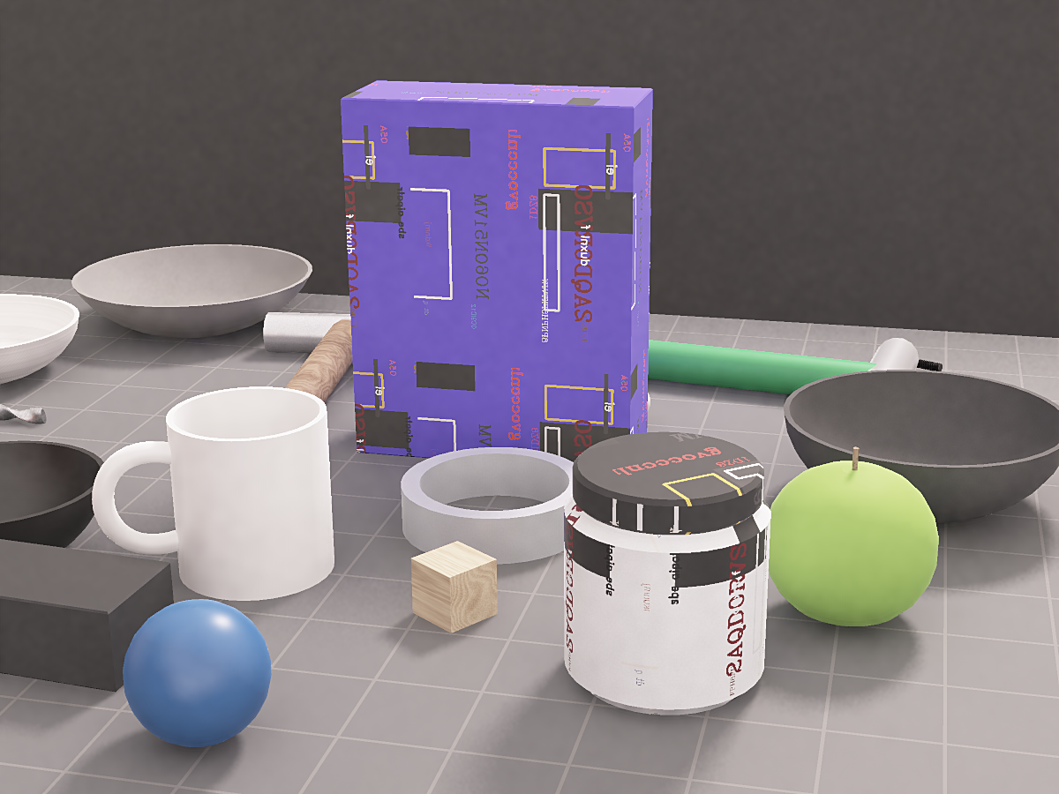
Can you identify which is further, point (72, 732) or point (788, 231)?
point (788, 231)

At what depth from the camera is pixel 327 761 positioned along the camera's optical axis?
0.637 metres

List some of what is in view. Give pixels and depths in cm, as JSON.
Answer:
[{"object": "jar", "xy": [665, 572], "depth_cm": 64.0}, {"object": "block", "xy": [454, 586], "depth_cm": 73.0}]

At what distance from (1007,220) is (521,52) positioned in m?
0.430

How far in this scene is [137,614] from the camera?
69.8 centimetres

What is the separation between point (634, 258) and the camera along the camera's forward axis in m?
0.878

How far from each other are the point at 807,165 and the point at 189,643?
895 mm

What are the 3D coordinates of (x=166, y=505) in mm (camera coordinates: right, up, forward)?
(-192, -57, 875)

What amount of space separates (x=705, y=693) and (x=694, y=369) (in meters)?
0.399

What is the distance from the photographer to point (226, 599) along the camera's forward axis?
769 mm

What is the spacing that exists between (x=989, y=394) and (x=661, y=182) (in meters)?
0.562

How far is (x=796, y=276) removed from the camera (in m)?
1.422

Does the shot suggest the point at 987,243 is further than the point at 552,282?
Yes

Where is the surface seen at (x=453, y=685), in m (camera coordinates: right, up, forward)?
(-0.032, -0.121, 0.692)

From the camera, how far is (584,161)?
857 millimetres

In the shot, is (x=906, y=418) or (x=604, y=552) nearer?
(x=604, y=552)

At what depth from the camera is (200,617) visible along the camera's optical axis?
0.630 metres

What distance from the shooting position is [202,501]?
0.756 meters
